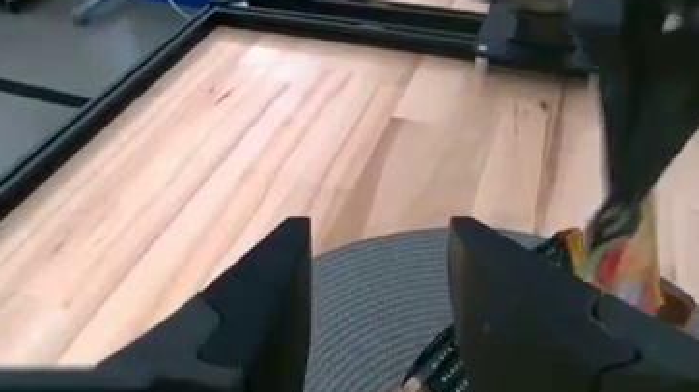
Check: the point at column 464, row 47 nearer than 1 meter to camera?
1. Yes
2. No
1
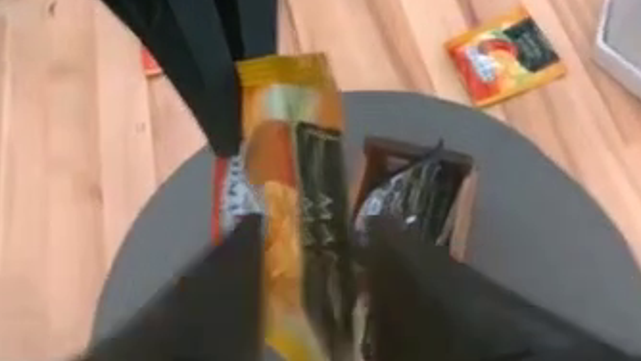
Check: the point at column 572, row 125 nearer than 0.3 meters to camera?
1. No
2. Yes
1
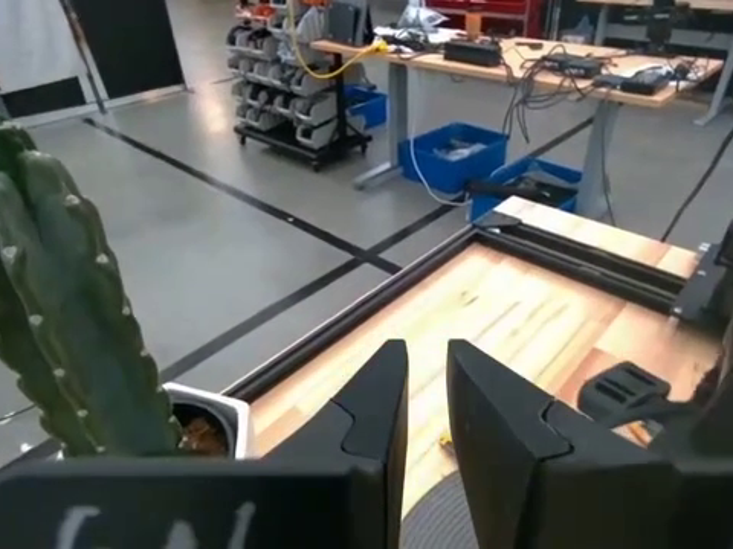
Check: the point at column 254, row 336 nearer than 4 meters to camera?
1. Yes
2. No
1
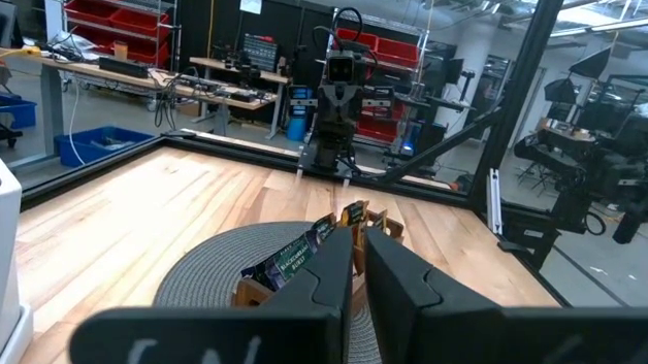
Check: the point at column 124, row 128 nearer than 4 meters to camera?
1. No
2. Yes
2
